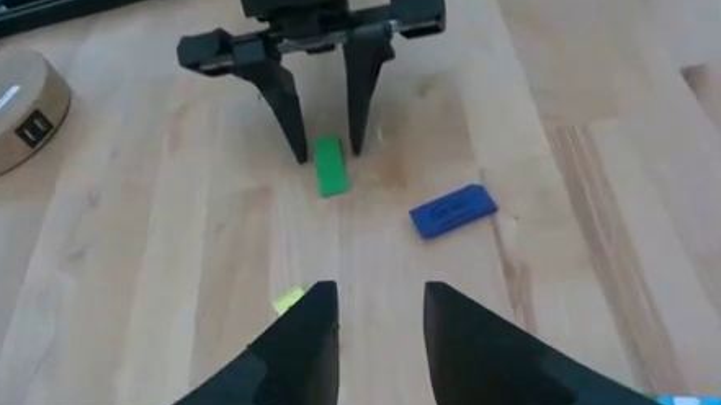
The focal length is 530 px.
Input: I'm trying to figure out how much farther back point [82, 159] is than point [165, 366]. Any idea? A rough figure will do.
Output: roughly 123 millimeters
Input: From the camera, how far is point [577, 255]? A rough figure will do.
Output: roughly 297 millimeters
Input: What distance separates point [474, 20] from the camera? A rough figure will do.
Output: roughly 427 millimeters
Input: quick q: point [385, 265] under 670 millimeters from the cam? Yes or no?
Output: yes
Input: What's the camera's distance to point [494, 249]? A rough figure will do.
Output: roughly 309 millimeters
Input: Depth to point [180, 317], please. A rough figure will do.
Output: roughly 324 millimeters
Input: I'm wondering how far point [82, 159] is from point [385, 265]. A rough figure will do.
Output: roughly 281 millimeters
